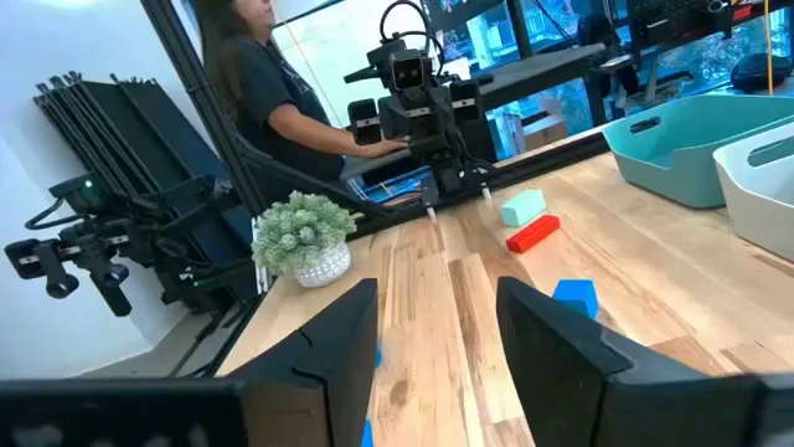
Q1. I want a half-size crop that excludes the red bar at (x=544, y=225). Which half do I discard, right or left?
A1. right

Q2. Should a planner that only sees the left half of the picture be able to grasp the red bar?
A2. no

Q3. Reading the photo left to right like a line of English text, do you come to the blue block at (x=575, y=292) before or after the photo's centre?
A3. after

